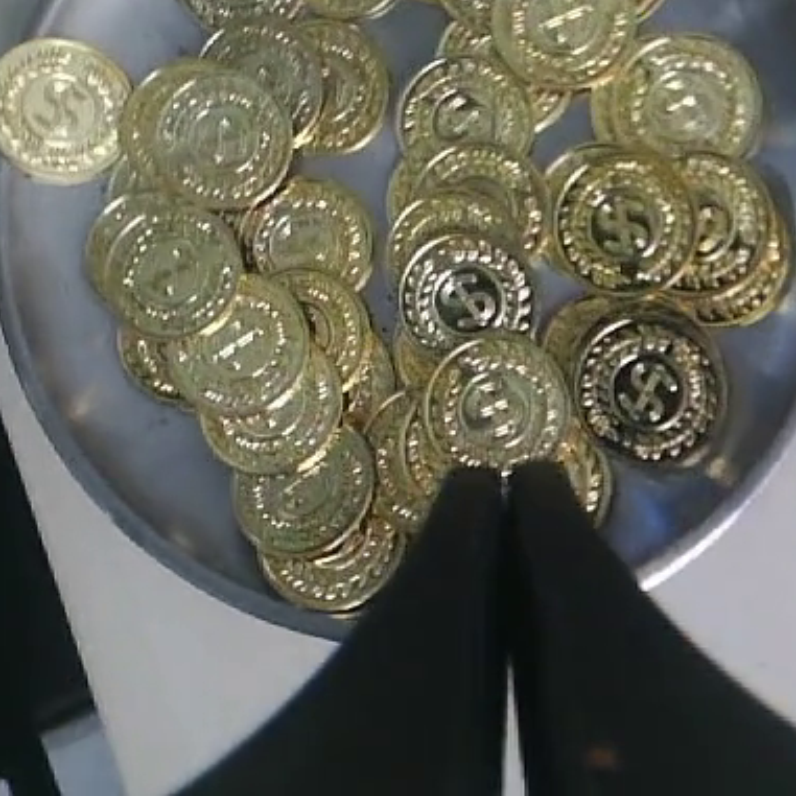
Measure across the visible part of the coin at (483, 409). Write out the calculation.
Physical span ≈ 3.3 cm
Edge pixels: (427, 430), (563, 381)
Apparent span = √((563 - 427)² + (430 - 381)²) = 145 px
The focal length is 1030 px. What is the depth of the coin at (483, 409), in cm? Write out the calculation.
Depth = focal length × physical span / apparent span = 1030 × 3.3 / 145 = 23.4 cm
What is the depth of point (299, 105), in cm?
25.2
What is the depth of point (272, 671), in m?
0.243
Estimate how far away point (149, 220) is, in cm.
24.9
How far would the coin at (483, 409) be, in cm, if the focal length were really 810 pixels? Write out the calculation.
Depth = focal length × physical span / apparent span = 810 × 3.3 / 145 = 18.4 cm
